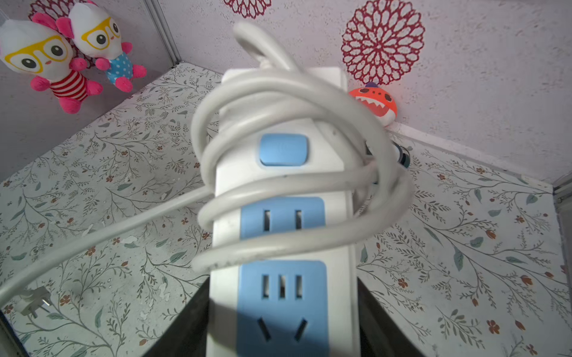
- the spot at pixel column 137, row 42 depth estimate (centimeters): 67.7
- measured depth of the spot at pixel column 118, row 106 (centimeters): 63.7
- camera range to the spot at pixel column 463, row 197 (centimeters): 43.0
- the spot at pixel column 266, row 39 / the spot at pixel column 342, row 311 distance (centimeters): 9.5
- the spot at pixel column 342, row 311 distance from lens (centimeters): 7.2
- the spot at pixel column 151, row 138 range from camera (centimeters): 55.3
